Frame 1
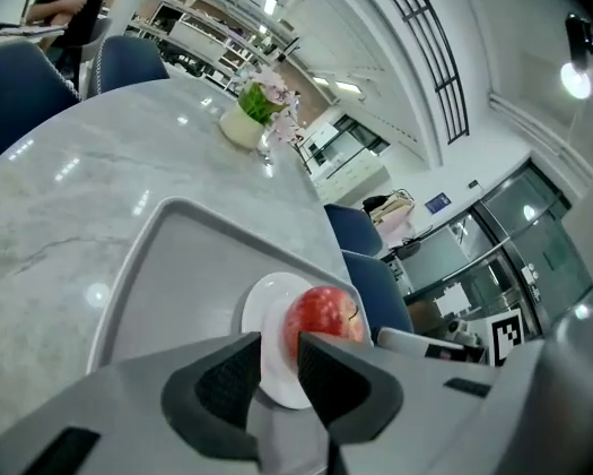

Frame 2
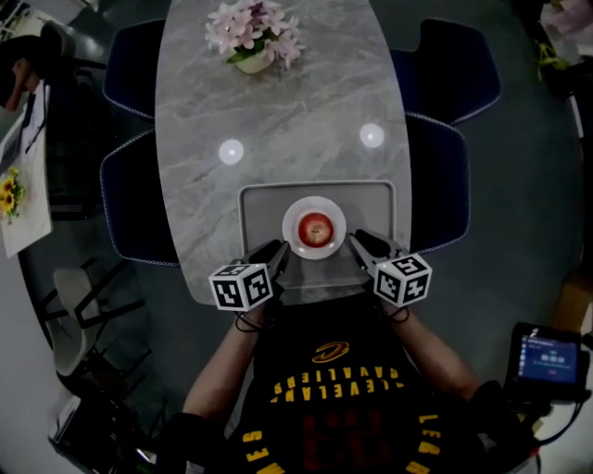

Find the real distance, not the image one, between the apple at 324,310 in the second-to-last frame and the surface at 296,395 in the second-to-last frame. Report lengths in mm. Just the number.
100

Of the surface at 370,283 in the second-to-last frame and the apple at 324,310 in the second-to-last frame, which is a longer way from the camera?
surface at 370,283 in the second-to-last frame

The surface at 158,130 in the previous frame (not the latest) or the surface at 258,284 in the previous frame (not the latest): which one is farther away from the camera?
surface at 158,130 in the previous frame (not the latest)

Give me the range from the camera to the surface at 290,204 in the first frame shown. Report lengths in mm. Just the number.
432

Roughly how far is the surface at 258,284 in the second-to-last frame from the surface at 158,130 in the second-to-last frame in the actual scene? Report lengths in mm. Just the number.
315

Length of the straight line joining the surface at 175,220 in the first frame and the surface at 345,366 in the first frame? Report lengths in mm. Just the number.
185

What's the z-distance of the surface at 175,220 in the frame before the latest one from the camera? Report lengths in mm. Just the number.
150

